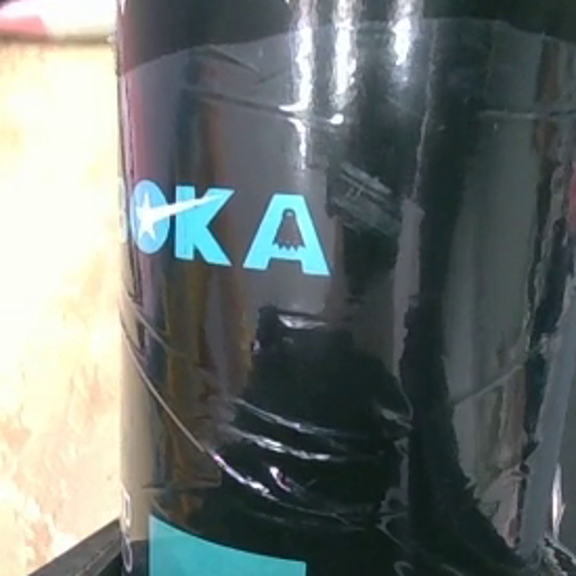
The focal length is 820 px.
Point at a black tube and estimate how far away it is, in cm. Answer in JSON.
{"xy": [371, 80], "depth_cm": 7.8}
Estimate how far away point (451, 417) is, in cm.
8.8
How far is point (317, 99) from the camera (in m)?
0.079
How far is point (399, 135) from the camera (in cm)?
7.9
